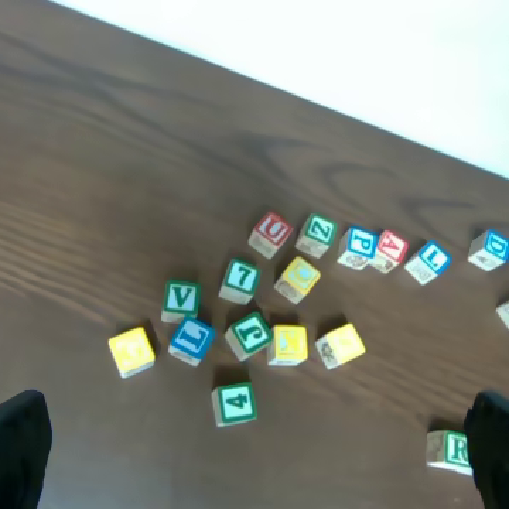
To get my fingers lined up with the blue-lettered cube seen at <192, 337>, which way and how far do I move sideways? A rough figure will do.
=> left by 53 mm
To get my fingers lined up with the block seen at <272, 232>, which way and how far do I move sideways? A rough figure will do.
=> right by 17 mm
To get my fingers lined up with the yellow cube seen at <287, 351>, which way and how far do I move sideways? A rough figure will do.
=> right by 29 mm
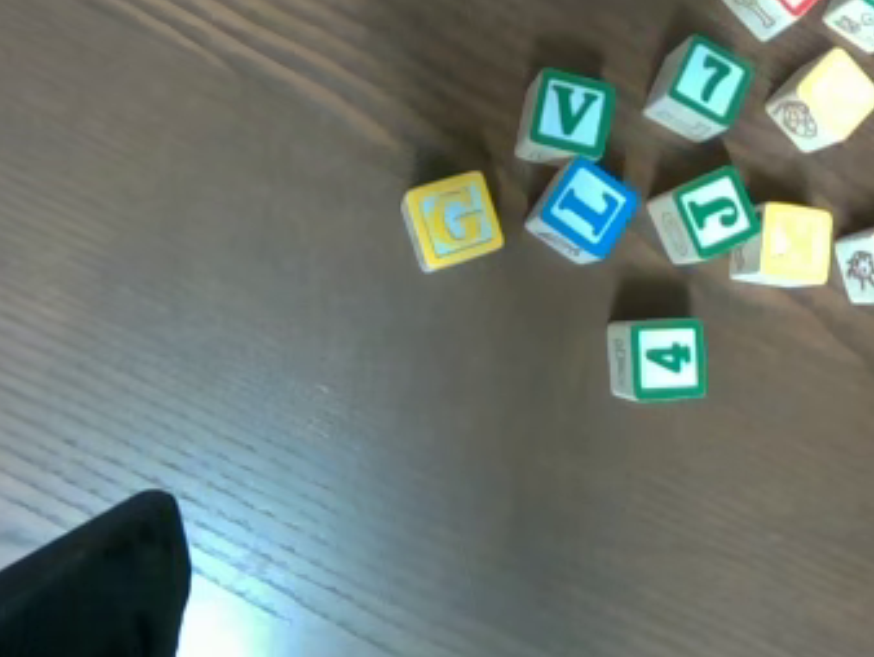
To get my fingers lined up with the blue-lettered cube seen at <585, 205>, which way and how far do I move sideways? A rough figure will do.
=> right by 14 mm
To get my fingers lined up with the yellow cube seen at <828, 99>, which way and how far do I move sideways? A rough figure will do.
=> right by 117 mm
